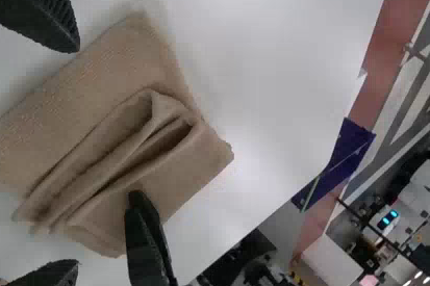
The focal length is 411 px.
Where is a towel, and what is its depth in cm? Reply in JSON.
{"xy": [76, 138], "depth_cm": 34.2}
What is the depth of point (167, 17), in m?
0.333
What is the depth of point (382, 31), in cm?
302.4
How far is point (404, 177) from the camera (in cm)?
836.7
